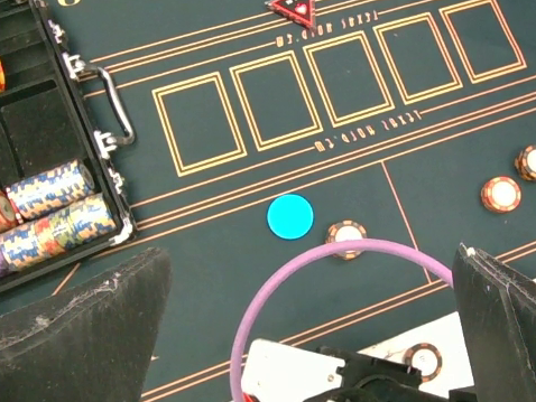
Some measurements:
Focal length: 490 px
Operator: Does the blue disc appear on the left or right relative to the tool tip?
Robot: The blue disc? left.
Operator: How much farther forward along the gripper's axis is the blue disc than the fingertips?
Robot: 25.3 cm along the approach axis.
